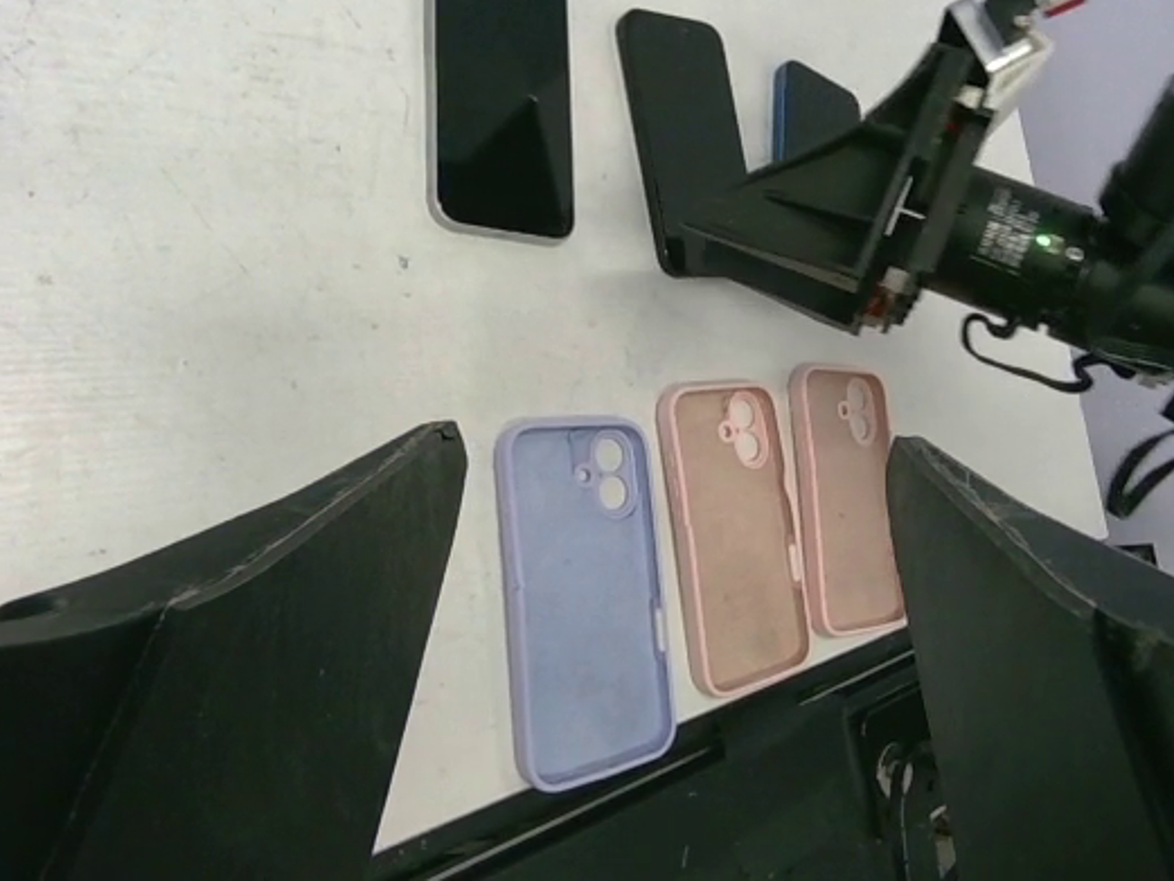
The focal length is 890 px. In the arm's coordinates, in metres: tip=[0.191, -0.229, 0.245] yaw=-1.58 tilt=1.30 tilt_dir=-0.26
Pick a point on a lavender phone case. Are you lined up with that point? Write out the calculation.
Lavender phone case: pixel (593, 706)
Going straight down, the gripper lands at: (259, 543)
Gap right in the image ≈ 0.146 m
Gap up in the image ≈ -0.058 m
Image right, in the arm's axes = (cos(yaw), sin(yaw)) = (cos(-1.58), sin(-1.58)) = (-0.009, -1.000)
Image up, in the arm's axes = (-sin(yaw), cos(yaw)) = (1.000, -0.009)
Move = gap right × image right + gap up × image up = 0.146 × (-0.009, -1.000) + (-0.058) × (1.000, -0.009) = (-0.059, -0.145) m
New position = tip + move = (0.191, -0.229) + (-0.059, -0.145) = (0.132, -0.374) m
Distance to move = √((-0.059)² + (-0.145)²) = 0.157 m
Lined up (within 0.02 m)? 0.157 ≥ 0.02, so no
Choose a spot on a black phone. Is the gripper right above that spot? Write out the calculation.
Black phone: pixel (503, 176)
Going straight down, the gripper lands at: (259, 543)
Gap right in the image ≈ 0.074 m
Gap up in the image ≈ 0.168 m
Image right, in the arm's axes = (cos(yaw), sin(yaw)) = (cos(-1.58), sin(-1.58)) = (-0.009, -1.000)
Image up, in the arm's axes = (-sin(yaw), cos(yaw)) = (1.000, -0.009)
Move = gap right × image right + gap up × image up = 0.074 × (-0.009, -1.000) + 0.168 × (1.000, -0.009) = (0.167, -0.076) m
New position = tip + move = (0.191, -0.229) + (0.167, -0.076) = (0.358, -0.305) m
Distance to move = √(0.167² + (-0.076)²) = 0.183 m
Lined up (within 0.02 m)? 0.183 ≥ 0.02, so no
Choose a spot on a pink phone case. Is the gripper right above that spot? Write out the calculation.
Pink phone case: pixel (737, 555)
Going straight down, the gripper lands at: (259, 543)
Gap right in the image ≈ 0.226 m
Gap up in the image ≈ 0.012 m
Image right, in the arm's axes = (cos(yaw), sin(yaw)) = (cos(-1.58), sin(-1.58)) = (-0.009, -1.000)
Image up, in the arm's axes = (-sin(yaw), cos(yaw)) = (1.000, -0.009)
Move = gap right × image right + gap up × image up = 0.226 × (-0.009, -1.000) + 0.012 × (1.000, -0.009) = (0.010, -0.226) m
New position = tip + move = (0.191, -0.229) + (0.010, -0.226) = (0.201, -0.455) m
Distance to move = √(0.010² + (-0.226)²) = 0.226 m
Lined up (within 0.02 m)? 0.226 ≥ 0.02, so no
